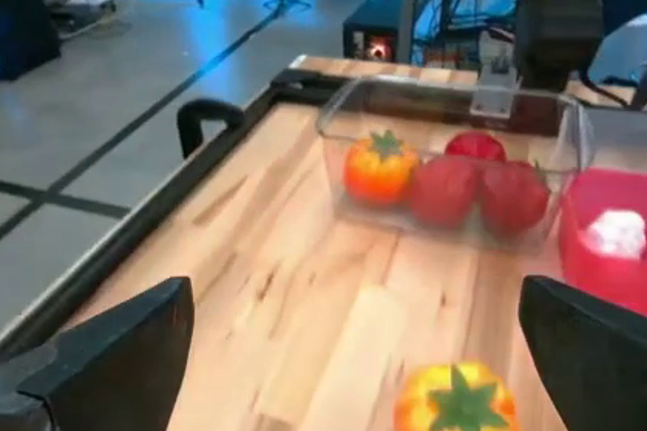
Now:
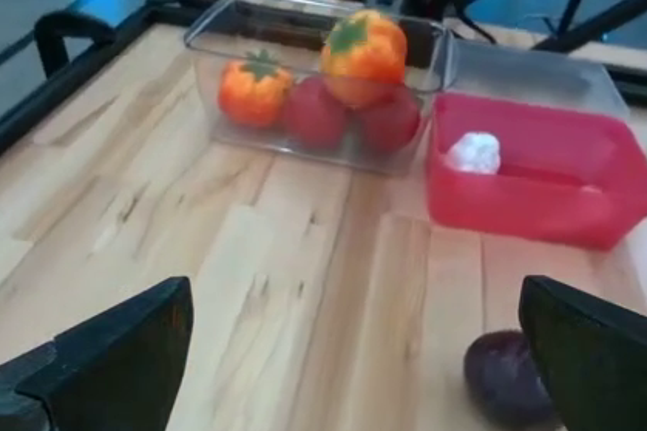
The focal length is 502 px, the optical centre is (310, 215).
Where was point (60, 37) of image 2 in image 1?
[198, 122]
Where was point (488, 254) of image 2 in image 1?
hidden
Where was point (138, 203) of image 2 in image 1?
[272, 280]
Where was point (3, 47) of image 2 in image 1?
[133, 117]
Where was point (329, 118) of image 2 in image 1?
[455, 197]
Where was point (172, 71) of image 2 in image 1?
[297, 149]
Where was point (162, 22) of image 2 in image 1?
[284, 101]
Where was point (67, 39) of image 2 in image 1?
[203, 123]
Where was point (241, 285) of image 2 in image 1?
[375, 368]
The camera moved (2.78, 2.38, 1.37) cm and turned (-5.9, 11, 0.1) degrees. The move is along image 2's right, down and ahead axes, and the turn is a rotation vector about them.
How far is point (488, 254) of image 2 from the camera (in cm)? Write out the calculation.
In image 1: hidden, so can't triangulate
Depth ≈ 42.3 cm
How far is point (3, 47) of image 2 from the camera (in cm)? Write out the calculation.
In image 1: (133, 117)
Lens distortion: small
With the camera's turn undone = (133, 117) rotated by (5.9, -11, -0.1) degrees = (8, 50)
Parallax in x = 8 - 3 = 5 px, too small to triangulate
Depth ≈ 231.4 cm
